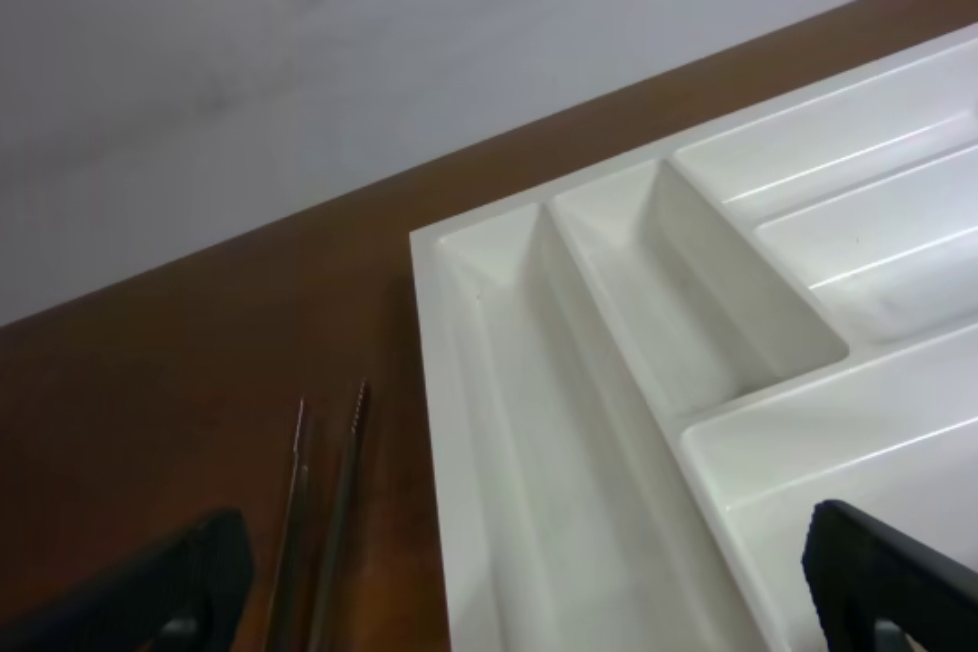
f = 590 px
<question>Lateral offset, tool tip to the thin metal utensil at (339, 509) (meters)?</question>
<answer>Something like 0.098 m to the left.</answer>
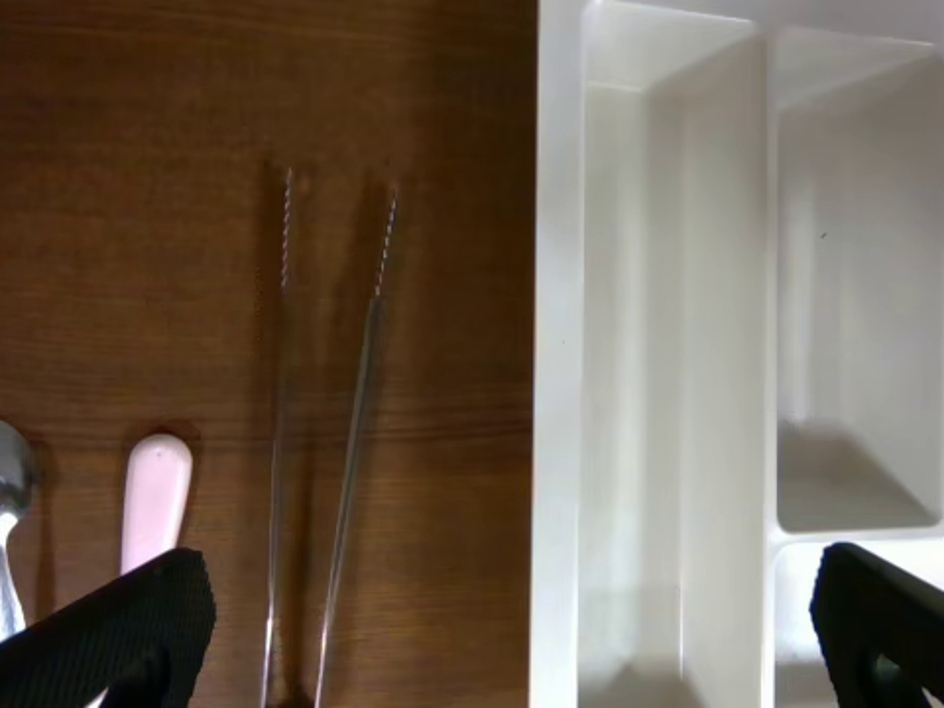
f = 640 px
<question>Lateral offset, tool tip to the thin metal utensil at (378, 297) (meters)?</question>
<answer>Something like 0.056 m to the left.</answer>
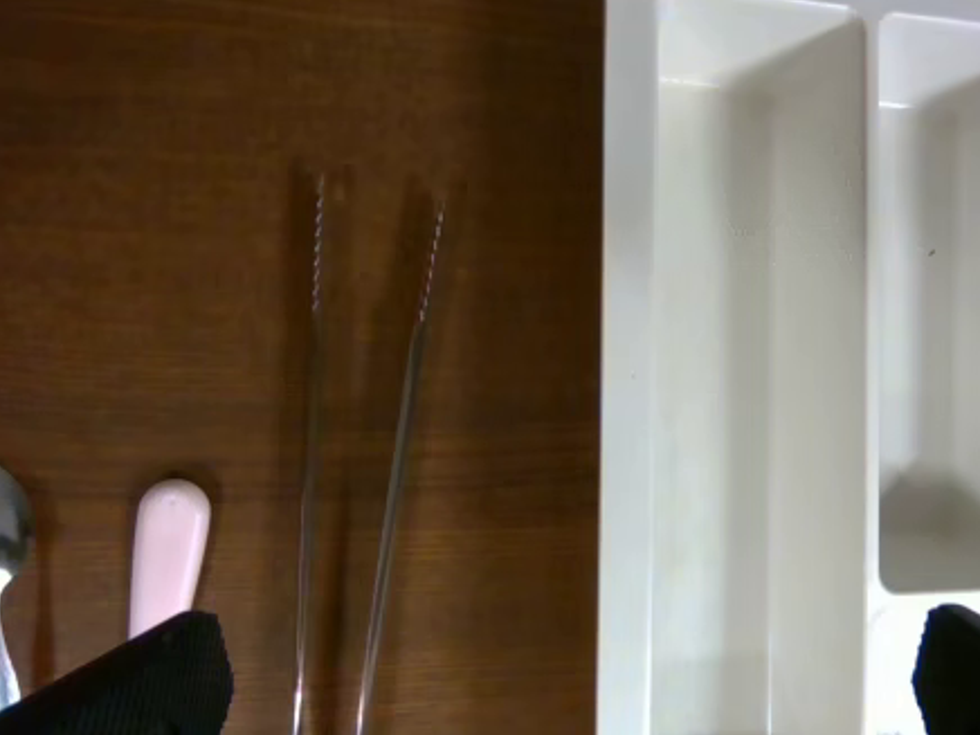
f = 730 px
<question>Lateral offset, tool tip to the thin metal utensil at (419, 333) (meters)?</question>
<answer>Something like 0.056 m to the left.</answer>
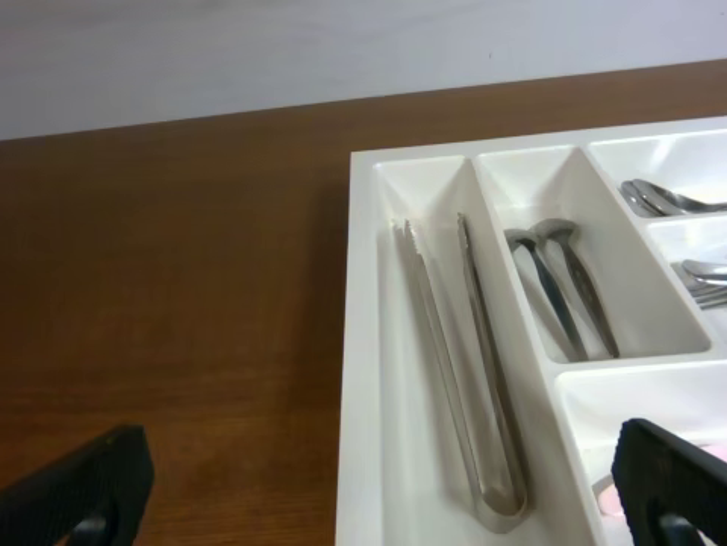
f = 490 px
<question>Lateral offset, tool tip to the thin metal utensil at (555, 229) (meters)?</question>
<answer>Something like 0.123 m to the right.</answer>
